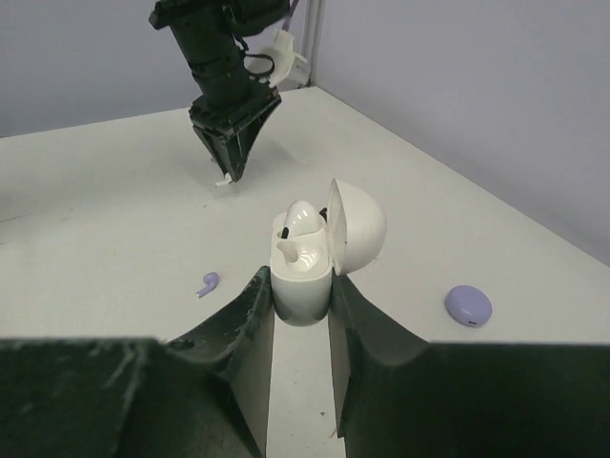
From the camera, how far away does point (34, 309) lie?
13.89 inches

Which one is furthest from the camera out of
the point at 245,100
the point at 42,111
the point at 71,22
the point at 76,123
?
the point at 76,123

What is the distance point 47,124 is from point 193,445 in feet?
2.604

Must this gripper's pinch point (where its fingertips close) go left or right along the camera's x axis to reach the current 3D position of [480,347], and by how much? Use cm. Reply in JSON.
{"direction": "right", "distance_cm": 1.7}

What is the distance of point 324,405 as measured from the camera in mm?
323

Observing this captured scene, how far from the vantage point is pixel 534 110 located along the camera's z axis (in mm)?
550

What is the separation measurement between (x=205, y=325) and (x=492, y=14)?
2.149 ft

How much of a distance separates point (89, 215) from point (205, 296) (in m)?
0.197

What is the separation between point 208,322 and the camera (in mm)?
91

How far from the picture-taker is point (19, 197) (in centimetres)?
46.6

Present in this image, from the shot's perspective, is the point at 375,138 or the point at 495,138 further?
the point at 375,138

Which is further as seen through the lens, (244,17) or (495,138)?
(495,138)

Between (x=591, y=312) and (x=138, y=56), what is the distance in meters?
0.821

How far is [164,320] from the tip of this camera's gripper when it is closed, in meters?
0.264

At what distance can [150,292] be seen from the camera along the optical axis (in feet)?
1.263

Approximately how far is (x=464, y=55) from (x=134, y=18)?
57.0cm

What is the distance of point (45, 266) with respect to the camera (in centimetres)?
39.1

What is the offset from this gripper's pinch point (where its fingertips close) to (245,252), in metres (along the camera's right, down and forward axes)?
(-0.072, 0.007, 0.297)

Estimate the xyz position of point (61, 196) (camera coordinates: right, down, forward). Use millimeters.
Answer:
(-318, -46, 477)

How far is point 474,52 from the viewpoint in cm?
59.2

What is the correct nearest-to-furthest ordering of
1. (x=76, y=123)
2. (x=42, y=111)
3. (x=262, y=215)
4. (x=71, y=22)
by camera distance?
(x=262, y=215), (x=71, y=22), (x=42, y=111), (x=76, y=123)

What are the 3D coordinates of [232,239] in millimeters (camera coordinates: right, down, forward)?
(-92, 10, 459)

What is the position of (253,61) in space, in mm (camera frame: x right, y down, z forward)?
(-64, -204, 443)

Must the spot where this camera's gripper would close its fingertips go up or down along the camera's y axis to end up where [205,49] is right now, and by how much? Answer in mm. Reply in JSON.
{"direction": "up", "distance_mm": 202}

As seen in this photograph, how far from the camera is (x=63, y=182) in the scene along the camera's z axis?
0.497 m

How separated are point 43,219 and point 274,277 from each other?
0.447 metres

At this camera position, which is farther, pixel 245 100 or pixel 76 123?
pixel 76 123
